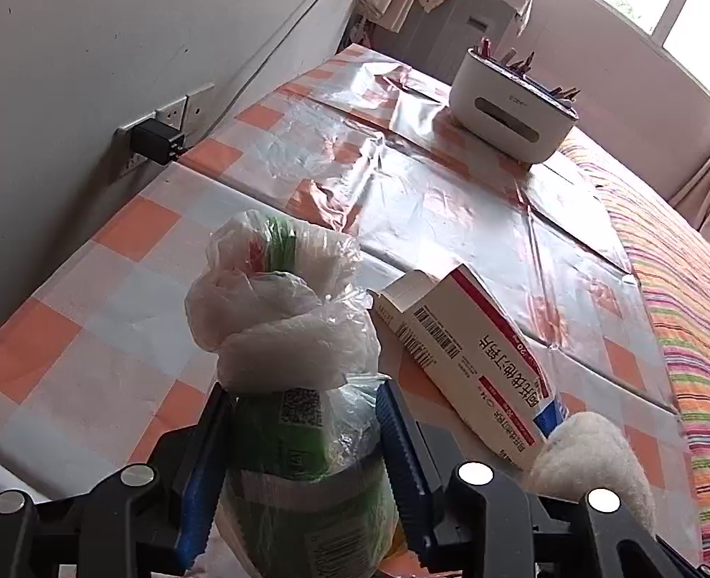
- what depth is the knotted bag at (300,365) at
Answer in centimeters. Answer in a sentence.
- The knotted bag at (300,365) sits about 9.8 cm away.
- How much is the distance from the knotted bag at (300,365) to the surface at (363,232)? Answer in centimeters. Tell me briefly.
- Somewhere around 26.0 cm.
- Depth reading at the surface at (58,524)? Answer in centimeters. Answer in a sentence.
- The camera is 5.9 cm from the surface at (58,524).
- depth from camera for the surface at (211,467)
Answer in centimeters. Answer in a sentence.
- It's 8.3 cm away.
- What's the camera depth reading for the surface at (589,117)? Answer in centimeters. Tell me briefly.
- Roughly 221.8 cm.
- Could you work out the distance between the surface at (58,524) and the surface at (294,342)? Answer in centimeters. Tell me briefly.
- 6.4 cm
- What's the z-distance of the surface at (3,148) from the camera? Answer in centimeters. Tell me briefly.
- About 31.1 cm from the camera.
